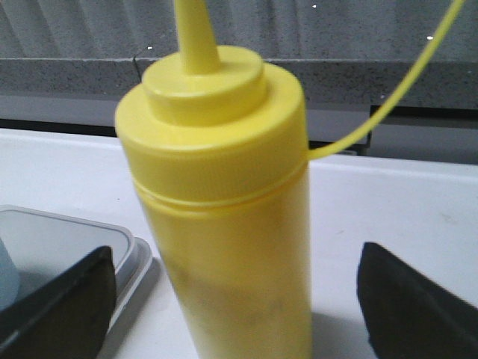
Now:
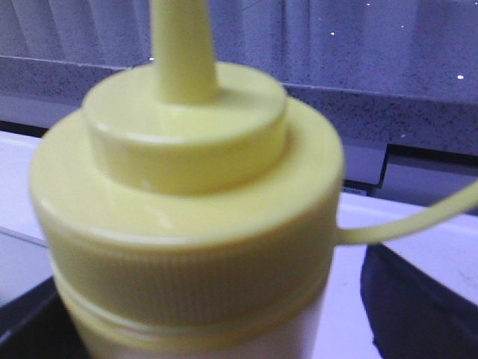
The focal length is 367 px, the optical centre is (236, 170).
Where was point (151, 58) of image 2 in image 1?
[149, 48]
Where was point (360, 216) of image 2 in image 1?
[350, 172]
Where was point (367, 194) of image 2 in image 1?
[358, 153]
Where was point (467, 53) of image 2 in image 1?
[439, 14]
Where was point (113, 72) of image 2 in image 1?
[117, 63]
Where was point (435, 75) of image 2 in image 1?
[407, 38]
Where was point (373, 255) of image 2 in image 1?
on the gripper
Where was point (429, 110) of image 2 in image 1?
[402, 71]
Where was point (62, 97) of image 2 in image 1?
[71, 92]
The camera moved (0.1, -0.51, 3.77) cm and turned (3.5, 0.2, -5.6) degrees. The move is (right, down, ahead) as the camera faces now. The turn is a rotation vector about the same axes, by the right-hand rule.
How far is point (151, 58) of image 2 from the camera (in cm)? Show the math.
Same point in image 1: (149, 48)
Lens distortion: small
Without the rotation = (149, 48) rotated by (-3.5, -0.2, 5.6) degrees = (160, 65)
Disparity in x = 160 - 151 = 9 px, too small to triangulate
Depth: about 35.3 cm
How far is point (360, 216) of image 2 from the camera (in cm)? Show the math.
Same point in image 1: (350, 172)
Lens distortion: small
Without the rotation = (350, 172) rotated by (-3.5, -0.2, 5.6) degrees = (347, 205)
Disparity in x = 347 - 360 = -13 px
Pixels from centre = 347 - 236 = 111 px
Depth = (focal length * move right - pixels from centre * move ahead) / disparity = (367 * 0.1 - 111 * 3.77) / (-13) = (36.7 - 418.47) / (-13) = -381.77 / (-13) = 29.4 cm
